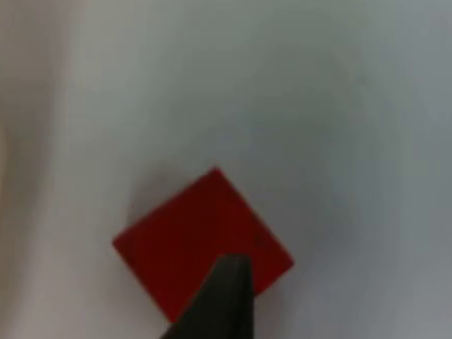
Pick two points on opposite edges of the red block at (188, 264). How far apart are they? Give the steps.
Physical size ~ 4.9 cm
Edges: (149, 294), (257, 214)
Apparent size = sqrt((257 - 149)**2 + (294 - 214)**2) = 134 px
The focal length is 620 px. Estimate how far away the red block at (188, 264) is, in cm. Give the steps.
Distance = focal length * physical size / apparent size = 620 * 4.9 / 134 = 22.7 cm
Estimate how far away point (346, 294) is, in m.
0.28
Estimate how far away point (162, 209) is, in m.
0.23
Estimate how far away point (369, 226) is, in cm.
29.4
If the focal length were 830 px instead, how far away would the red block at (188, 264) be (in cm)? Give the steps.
Distance = focal length * physical size / apparent size = 830 * 4.9 / 134 = 30.4 cm
